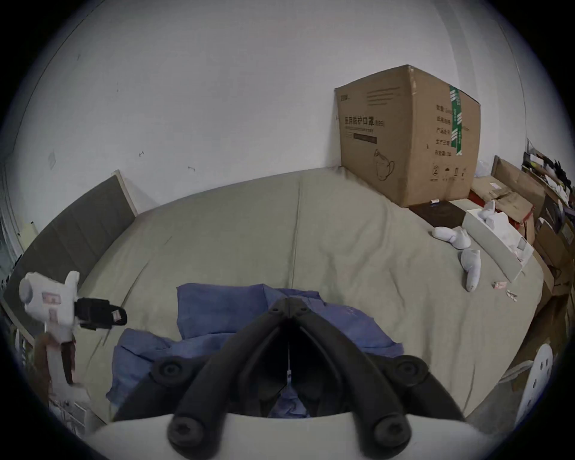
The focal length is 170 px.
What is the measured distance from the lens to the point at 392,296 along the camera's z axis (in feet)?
0.877

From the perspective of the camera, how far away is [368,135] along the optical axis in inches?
24.13

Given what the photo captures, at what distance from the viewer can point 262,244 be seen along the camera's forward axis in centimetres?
45.3

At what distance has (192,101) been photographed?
0.673 metres

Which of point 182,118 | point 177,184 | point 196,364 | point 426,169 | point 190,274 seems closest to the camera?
point 196,364

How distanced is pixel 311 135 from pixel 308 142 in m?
0.046

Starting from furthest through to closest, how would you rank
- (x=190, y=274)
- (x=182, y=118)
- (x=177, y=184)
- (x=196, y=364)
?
(x=177, y=184) > (x=182, y=118) > (x=190, y=274) > (x=196, y=364)

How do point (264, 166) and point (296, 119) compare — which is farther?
point (264, 166)

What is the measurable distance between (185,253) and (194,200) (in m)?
0.498

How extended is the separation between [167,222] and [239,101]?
733 millimetres

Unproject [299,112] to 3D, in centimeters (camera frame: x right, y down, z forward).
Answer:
(6.5, -66.1, 80.9)

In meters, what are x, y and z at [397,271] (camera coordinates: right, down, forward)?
(0.236, 0.089, 0.310)

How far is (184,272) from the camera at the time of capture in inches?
15.53

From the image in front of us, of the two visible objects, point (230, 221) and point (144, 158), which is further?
point (144, 158)

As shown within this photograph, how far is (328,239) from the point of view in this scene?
1.417 feet

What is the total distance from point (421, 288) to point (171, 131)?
127.6 centimetres

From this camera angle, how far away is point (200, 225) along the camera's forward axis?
0.602m

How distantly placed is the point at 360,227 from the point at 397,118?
397 millimetres

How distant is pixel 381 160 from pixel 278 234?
505 millimetres

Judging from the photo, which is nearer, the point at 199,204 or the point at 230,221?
the point at 230,221

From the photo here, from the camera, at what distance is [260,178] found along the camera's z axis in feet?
3.200

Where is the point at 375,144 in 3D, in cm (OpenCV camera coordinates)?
(36.5, -35.3, 58.5)

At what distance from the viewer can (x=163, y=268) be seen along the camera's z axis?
0.417m
